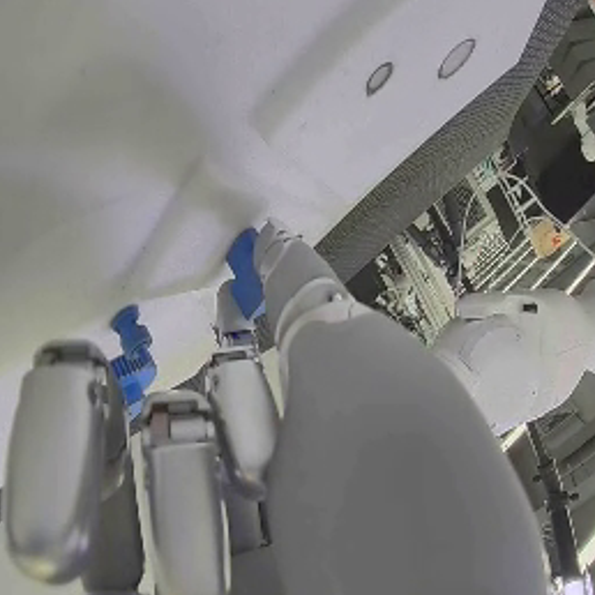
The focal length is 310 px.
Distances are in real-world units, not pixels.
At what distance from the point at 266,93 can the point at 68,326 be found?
0.313 feet

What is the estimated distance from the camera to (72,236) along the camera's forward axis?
74 millimetres

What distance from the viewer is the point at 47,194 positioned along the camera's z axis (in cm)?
5.8

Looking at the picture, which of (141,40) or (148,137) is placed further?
(148,137)

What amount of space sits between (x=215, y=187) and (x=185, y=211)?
12 mm

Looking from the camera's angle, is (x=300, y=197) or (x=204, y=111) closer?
(x=204, y=111)

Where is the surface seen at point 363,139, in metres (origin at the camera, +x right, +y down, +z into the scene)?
(0.031, -0.063, 0.146)

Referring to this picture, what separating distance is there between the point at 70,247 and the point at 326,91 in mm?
87

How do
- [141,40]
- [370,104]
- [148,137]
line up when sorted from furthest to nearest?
[370,104] → [148,137] → [141,40]

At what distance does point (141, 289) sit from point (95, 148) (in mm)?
70

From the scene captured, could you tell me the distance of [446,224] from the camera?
715 mm

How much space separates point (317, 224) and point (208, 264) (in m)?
0.084

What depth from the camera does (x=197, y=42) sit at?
0.059 m

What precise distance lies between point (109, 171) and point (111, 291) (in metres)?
0.052

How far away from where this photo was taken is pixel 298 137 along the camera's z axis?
0.363 ft

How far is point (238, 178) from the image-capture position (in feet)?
0.368

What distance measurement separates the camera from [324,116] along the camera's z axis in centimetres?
10.8

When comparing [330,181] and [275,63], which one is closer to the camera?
[275,63]

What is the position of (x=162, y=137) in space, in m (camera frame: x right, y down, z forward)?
(-0.035, -0.034, 0.074)

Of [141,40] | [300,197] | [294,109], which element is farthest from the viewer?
[300,197]

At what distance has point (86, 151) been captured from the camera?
6.0cm

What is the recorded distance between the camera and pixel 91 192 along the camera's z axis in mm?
69

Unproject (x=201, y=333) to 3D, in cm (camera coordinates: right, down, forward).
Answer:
(-7.4, 2.1, 23.5)
